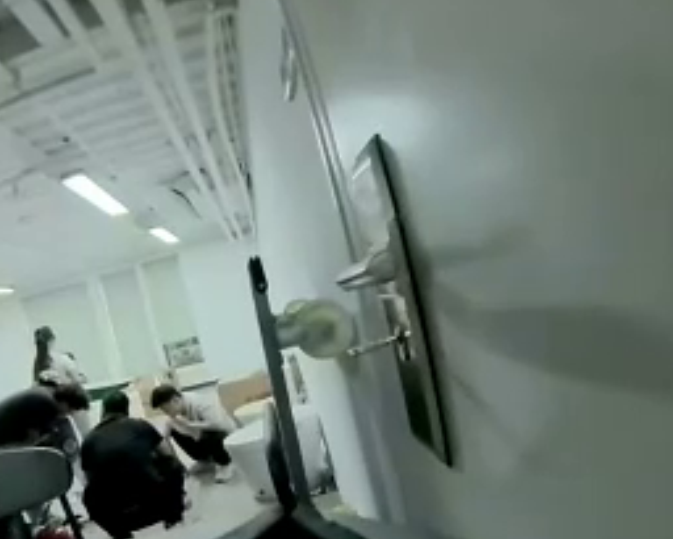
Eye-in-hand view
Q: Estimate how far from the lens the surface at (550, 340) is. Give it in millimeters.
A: around 206mm
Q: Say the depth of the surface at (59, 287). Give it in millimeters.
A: around 5086mm
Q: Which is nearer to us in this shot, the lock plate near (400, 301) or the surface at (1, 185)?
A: the lock plate near (400, 301)
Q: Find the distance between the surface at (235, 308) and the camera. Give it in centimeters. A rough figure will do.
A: around 562cm
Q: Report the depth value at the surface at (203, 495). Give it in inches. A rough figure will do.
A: around 97in
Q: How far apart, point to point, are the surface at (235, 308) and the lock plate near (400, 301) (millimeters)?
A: around 5485mm
